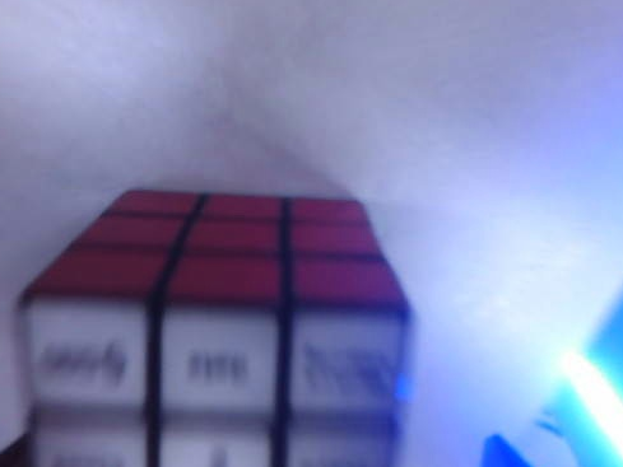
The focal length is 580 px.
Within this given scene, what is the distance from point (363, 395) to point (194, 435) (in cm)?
2.7

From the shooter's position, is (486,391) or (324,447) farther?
(486,391)

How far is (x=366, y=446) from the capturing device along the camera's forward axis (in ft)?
0.306

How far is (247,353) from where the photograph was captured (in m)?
0.087

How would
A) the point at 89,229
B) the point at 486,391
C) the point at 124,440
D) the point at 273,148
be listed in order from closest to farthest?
the point at 124,440 → the point at 89,229 → the point at 273,148 → the point at 486,391

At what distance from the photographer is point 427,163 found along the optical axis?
5.51 inches

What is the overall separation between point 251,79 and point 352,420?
7.9 centimetres

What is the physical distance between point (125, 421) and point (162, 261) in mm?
26

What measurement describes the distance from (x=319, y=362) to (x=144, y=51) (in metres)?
0.083

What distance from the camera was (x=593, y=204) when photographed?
0.476 ft

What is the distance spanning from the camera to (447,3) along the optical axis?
0.423ft

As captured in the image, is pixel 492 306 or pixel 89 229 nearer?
pixel 89 229

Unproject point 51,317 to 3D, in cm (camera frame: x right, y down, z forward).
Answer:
(-3.7, 1.2, 8.4)

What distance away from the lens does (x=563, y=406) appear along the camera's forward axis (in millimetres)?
164

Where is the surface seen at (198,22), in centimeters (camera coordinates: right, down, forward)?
(-2.5, -4.7, 12.8)

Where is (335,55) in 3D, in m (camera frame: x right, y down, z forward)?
(0.006, -0.041, 0.131)

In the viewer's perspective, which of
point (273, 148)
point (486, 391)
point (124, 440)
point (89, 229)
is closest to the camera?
point (124, 440)

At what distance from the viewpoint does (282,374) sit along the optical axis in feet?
0.289

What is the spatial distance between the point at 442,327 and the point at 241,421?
0.257 ft

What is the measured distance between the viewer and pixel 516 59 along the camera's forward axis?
13.3cm

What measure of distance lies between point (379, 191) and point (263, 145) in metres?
0.030

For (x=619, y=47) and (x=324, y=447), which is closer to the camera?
(x=324, y=447)

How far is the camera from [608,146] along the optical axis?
0.141 meters
